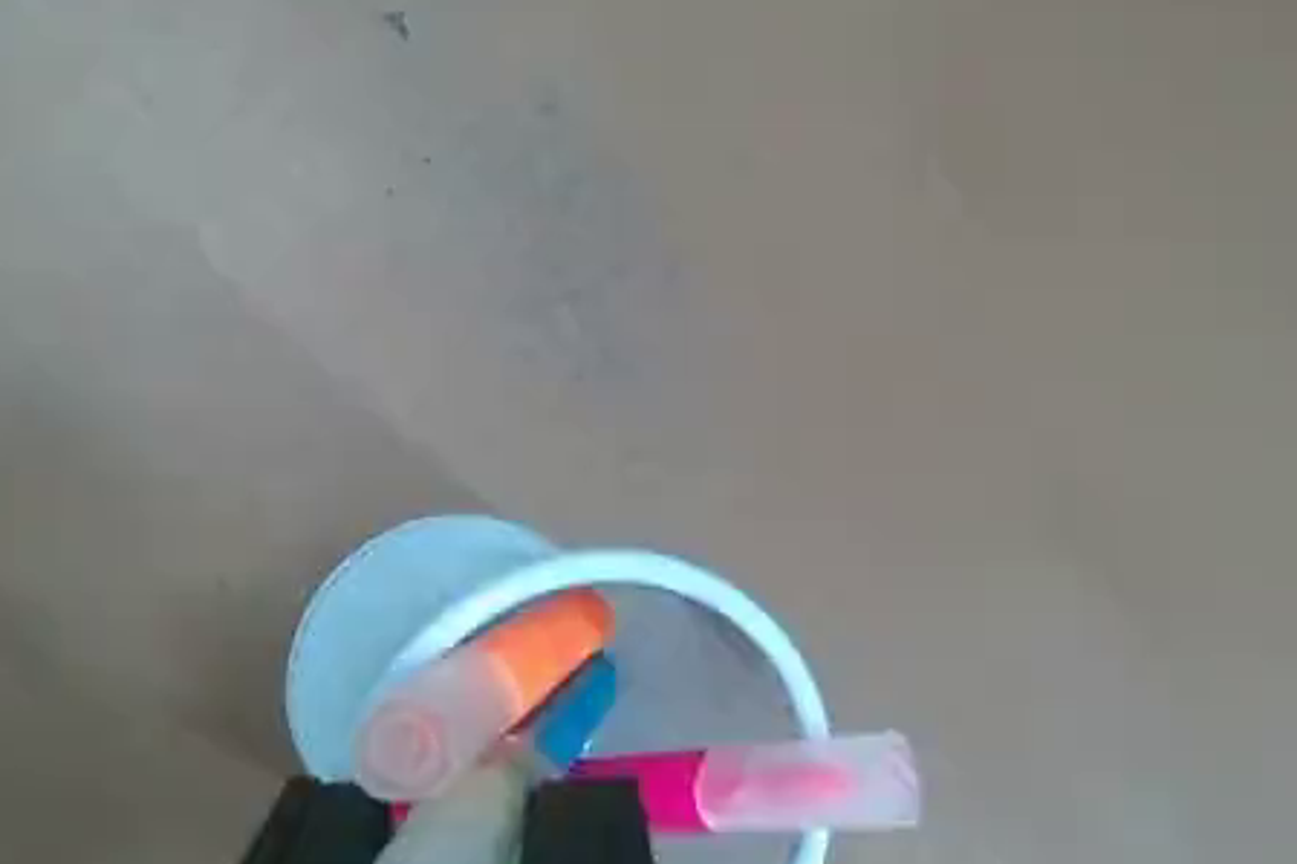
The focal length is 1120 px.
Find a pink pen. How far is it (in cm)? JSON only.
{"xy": [853, 778], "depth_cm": 18.1}
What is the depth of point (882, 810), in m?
0.179
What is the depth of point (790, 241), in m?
0.291
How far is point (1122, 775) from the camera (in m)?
0.347
